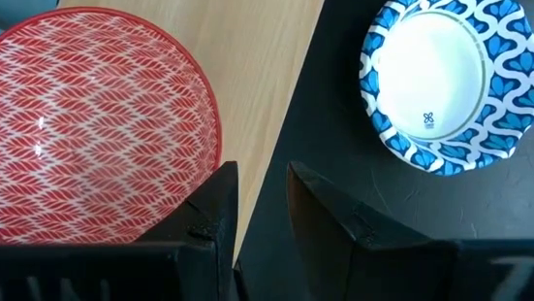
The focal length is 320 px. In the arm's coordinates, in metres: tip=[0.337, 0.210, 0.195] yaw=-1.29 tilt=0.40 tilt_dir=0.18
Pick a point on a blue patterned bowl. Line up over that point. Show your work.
Blue patterned bowl: at (455, 78)
Spot straight below the gripper: (247, 155)
Offset right in the picture ≈ 0.221 m
Offset up in the picture ≈ 0.077 m
Picture right, in the arm's axes = (cos(yaw), sin(yaw)) = (cos(-1.29), sin(-1.29)) = (0.277, -0.961)
Picture up, in the arm's axes = (-sin(yaw), cos(yaw)) = (0.961, 0.277)
Move = offset right × picture right + offset up × picture up = 0.221 × (0.277, -0.961) + 0.077 × (0.961, 0.277) = (0.135, -0.191) m
Target = tip + move = (0.337, 0.210) + (0.135, -0.191) = (0.472, 0.019) m
Length of the move = √(0.135² + (-0.191)²) = 0.234 m
Lined up already (within 0.02 m)? 0.234 ≥ 0.02, so no
